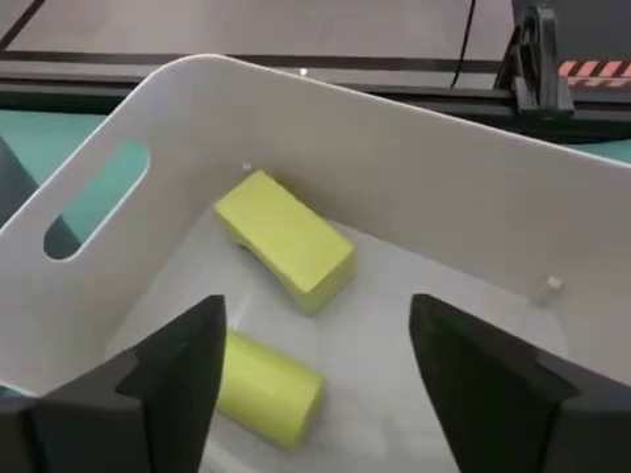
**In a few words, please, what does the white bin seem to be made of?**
Smooth, rigid plastic

**What distance is the spot at (450, 285) from the camera at in inches? Digits only.**
7.5

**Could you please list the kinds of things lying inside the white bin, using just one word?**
Blocks

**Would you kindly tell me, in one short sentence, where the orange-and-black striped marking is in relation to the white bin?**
The striped marking is behind the white bin, toward the right.

**Taking 3.8 in as the threshold, is the bar at (284, 239) beyond it from the camera?**
yes

**From this vantage point, how far off is the bin at (247, 118) in inches? Digits only.**
7.0

**Say how far the bar at (284, 239) is from the bin at (247, 118). Answer in inches. Digits only.**
2.1

